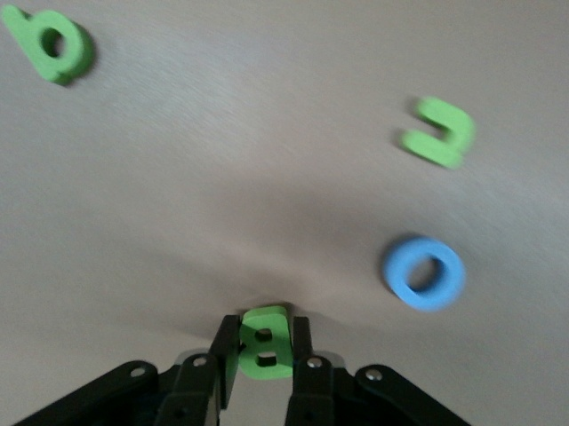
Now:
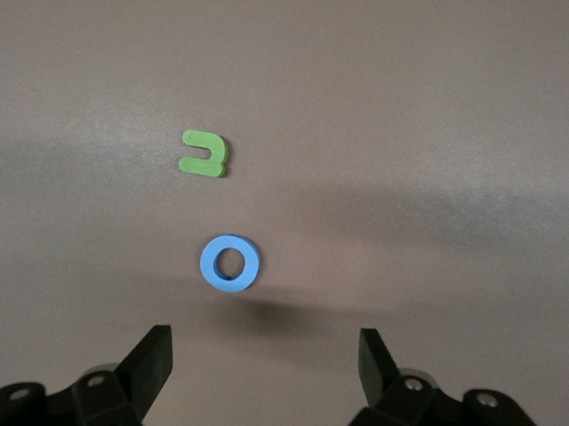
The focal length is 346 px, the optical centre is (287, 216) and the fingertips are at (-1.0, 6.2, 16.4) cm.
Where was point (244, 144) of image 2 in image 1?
[489, 135]
